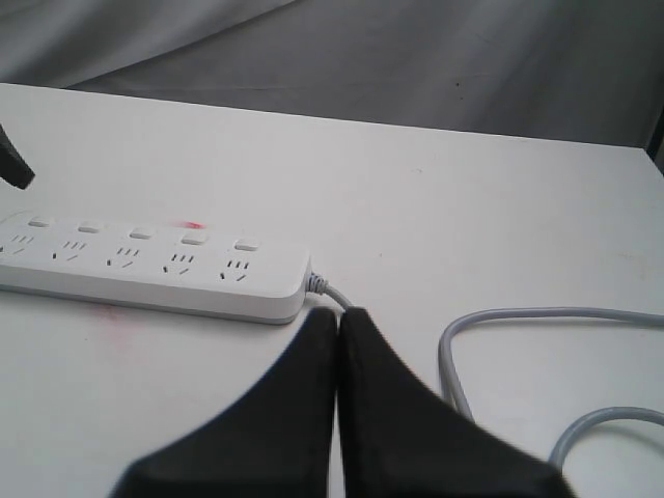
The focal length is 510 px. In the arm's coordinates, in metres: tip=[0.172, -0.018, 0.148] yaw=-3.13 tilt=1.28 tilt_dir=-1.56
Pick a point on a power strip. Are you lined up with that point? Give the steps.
Power strip: at (199, 272)
Spot straight below the gripper: below the picture
Error right in the picture ≈ -0.093 m
Error up in the picture ≈ 0.205 m
Picture right, in the arm's axes = (cos(yaw), sin(yaw)) = (cos(-3.13), sin(-3.13)) = (-1.000, -0.012)
Picture up, in the arm's axes = (-sin(yaw), cos(yaw)) = (0.012, -1.000)
Move = error right × picture right + error up × picture up = -0.093 × (-1.000, -0.012) + 0.205 × (0.012, -1.000) = (0.095, -0.204) m
New position = tip + move = (0.172, -0.018) + (0.095, -0.204) = (0.267, -0.222) m
Distance to move = √(0.095² + (-0.204)²) = 0.225 m
Lined up (within 0.02 m)? 0.225 ≥ 0.02, so no
